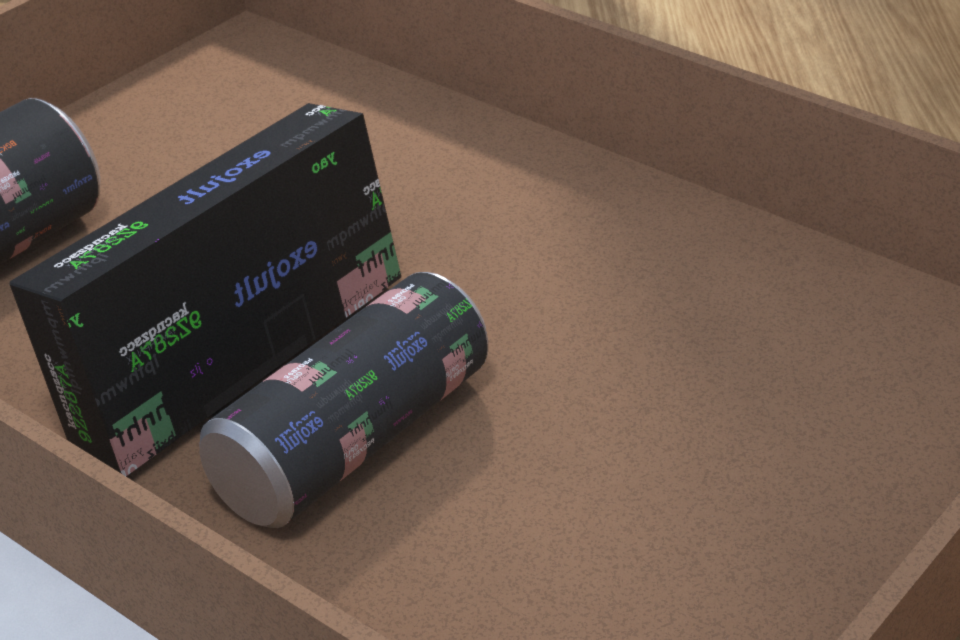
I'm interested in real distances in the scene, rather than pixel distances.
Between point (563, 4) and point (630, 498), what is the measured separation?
45.9cm

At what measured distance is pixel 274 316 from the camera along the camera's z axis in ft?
2.53

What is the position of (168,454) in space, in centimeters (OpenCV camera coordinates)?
(-13.7, 5.9, 74.5)

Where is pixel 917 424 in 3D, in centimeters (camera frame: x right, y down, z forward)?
(19.2, 4.6, 74.6)

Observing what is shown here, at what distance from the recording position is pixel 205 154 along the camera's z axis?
94.1cm

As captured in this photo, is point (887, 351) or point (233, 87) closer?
point (887, 351)

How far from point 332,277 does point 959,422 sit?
292mm

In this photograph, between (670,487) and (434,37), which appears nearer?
(670,487)

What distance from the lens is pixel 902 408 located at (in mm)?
754

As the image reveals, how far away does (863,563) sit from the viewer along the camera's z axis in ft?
2.23

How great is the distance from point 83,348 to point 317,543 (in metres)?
0.12

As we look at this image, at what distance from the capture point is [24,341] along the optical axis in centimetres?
81.3

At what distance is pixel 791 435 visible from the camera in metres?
0.74

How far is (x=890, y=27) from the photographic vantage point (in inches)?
41.10

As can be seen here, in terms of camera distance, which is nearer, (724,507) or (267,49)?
(724,507)

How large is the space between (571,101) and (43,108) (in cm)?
28.1

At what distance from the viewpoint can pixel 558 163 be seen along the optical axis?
0.92 metres
